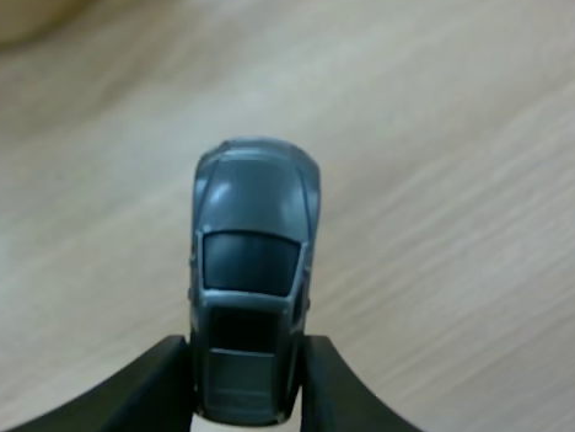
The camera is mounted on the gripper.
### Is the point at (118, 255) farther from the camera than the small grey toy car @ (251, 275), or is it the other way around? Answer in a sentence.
Comparing how far the point at (118, 255) and the small grey toy car @ (251, 275) are from the camera, the farther is the point at (118, 255).

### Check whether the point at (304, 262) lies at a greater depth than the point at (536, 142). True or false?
false

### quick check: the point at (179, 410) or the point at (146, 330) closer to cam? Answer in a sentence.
Looking at the point at (179, 410) and the point at (146, 330), the camera sits closer to the point at (179, 410).

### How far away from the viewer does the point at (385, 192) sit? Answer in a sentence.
The point at (385, 192) has a depth from the camera of 186 millimetres.

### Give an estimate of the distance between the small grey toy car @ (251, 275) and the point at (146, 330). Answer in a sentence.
The point at (146, 330) lies at a distance from the small grey toy car @ (251, 275) of about 98 millimetres.

